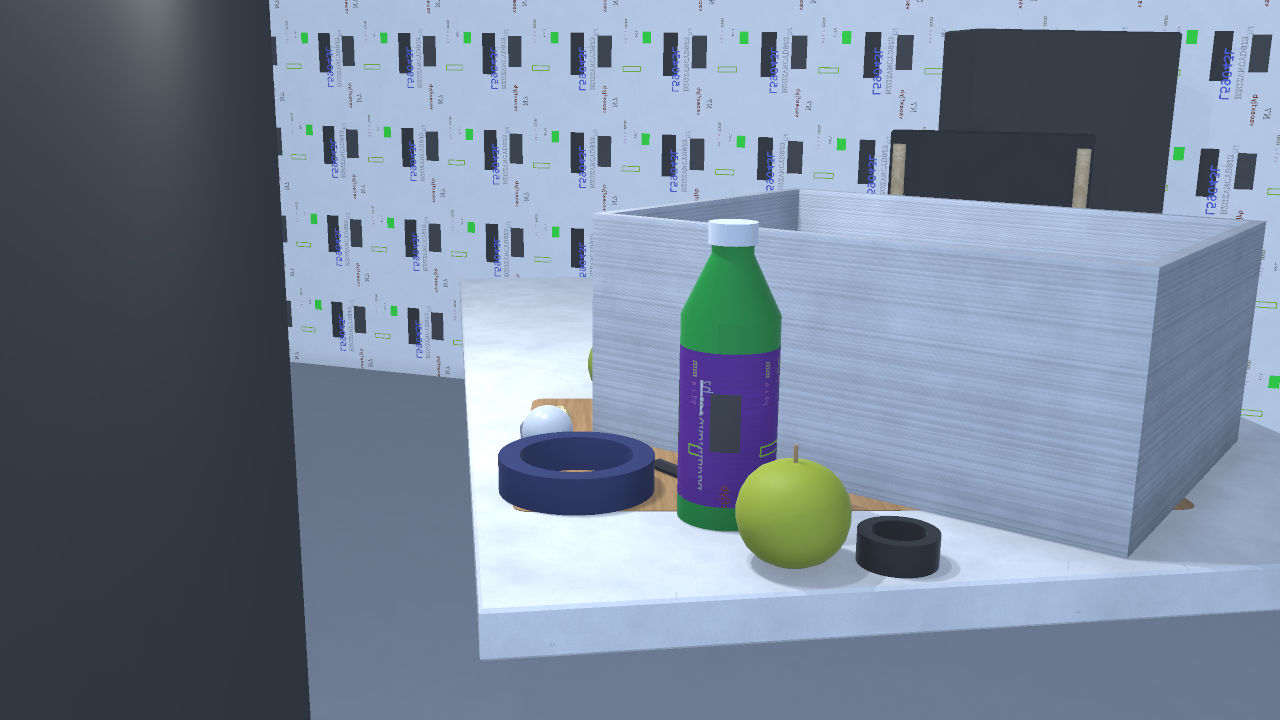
The direct distance between the bottle seen at 726,378 and the spot at 641,503 works out to 118 mm.
The direct distance between the spot at 912,671 and the spot at 1149,514 works out to 1327 mm.
The direct distance between the spot at 838,671 and the spot at 1119,398 works out to 1382 mm.
The direct distance between the spot at 1066,536 and the spot at 884,481 works out to 119 mm.
The bottle seen at 726,378 has a depth from the camera of 700 mm.
The spot at 884,481 lies at roughly 774 mm from the camera.
